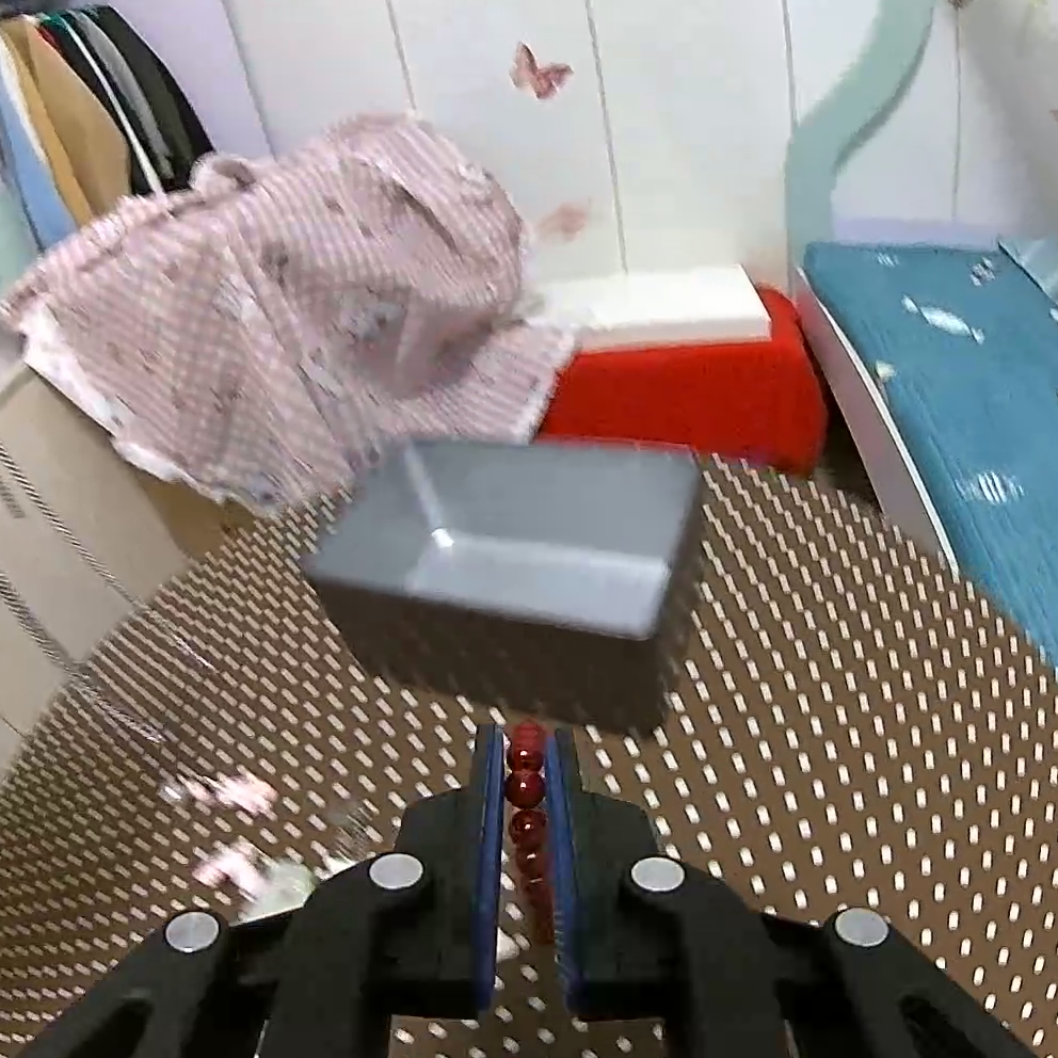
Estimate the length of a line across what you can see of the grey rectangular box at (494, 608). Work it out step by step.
Real size ≈ 11.3 cm
Opposite edges: (483, 702), (516, 445)
Apparent size = √((516 − 483)² + (702 − 445)²) = 259 px
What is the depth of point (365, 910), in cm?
7.0
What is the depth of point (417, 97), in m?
1.108
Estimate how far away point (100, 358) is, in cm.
80.9
